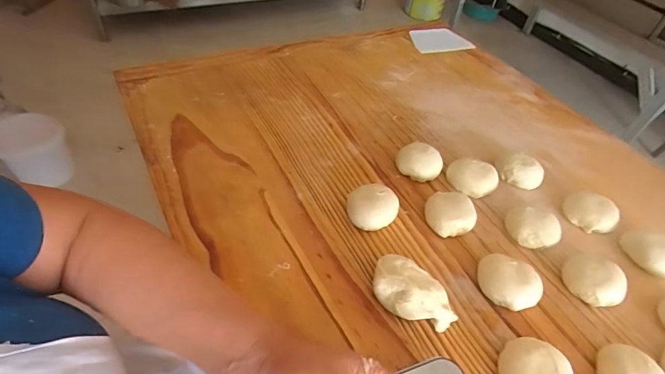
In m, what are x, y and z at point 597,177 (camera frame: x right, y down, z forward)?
(0.427, -0.016, 0.615)

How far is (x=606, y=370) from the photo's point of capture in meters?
0.392

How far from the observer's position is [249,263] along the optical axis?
1.501ft

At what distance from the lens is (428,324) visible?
424 millimetres

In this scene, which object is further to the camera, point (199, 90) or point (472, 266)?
point (199, 90)

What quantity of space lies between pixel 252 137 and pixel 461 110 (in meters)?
0.391

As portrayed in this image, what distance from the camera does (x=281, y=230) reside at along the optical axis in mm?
498

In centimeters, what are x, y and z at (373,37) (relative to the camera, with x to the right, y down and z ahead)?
(9.8, -35.7, 92.2)

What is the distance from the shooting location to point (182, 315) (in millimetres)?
284

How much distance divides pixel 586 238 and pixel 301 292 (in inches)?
15.63

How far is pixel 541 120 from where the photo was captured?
71.1cm

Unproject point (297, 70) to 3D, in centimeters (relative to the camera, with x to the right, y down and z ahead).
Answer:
(-7.0, -23.0, 76.2)

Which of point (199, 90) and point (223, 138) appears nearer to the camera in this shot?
point (223, 138)

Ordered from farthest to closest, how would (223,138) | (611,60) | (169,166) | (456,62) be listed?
1. (611,60)
2. (456,62)
3. (223,138)
4. (169,166)

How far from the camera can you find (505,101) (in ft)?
2.462

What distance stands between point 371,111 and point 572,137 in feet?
1.167

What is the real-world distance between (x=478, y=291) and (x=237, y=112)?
1.554ft

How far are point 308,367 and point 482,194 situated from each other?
1.317ft

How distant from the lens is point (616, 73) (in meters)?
2.057

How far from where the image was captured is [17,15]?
1.953 m

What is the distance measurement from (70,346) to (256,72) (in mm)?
611

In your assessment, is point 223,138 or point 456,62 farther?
point 456,62

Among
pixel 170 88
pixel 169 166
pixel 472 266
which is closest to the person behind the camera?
pixel 472 266
